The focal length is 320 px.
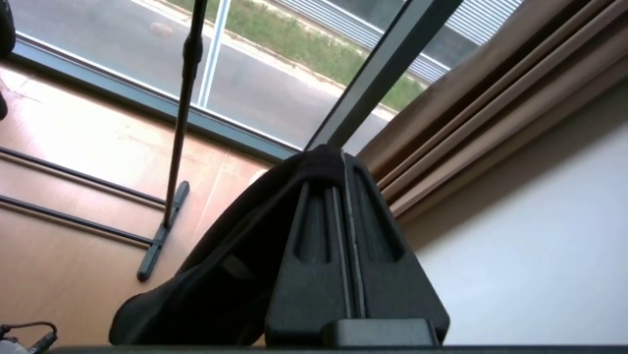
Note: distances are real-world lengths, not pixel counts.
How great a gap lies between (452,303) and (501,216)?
30.3cm

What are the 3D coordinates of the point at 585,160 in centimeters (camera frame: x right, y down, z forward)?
(65.8, -4.3, 75.5)

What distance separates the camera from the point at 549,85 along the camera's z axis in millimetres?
789

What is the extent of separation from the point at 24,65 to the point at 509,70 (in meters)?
1.718

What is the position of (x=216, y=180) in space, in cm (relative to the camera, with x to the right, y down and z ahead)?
(-39.8, 0.7, 131.2)

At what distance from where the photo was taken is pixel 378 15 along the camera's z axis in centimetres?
101.3

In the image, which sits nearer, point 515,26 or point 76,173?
point 515,26

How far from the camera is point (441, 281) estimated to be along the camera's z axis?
104.4cm

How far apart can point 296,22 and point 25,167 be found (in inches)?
40.59

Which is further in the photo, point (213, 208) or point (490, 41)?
point (213, 208)

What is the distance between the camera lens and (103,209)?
107.3 centimetres

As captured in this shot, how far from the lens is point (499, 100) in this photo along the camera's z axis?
0.855m

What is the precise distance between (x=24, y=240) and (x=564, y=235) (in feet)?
4.881

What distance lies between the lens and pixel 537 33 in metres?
0.788

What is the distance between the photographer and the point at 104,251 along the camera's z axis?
3.334 ft

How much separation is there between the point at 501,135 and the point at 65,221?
1.365 metres

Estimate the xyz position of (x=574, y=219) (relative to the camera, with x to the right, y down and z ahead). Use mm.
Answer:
(614, 96, 734)

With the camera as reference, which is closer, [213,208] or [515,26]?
[515,26]

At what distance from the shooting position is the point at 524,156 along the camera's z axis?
3.011 feet

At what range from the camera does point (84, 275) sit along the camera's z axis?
3.159 ft

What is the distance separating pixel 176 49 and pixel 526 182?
128.0 centimetres
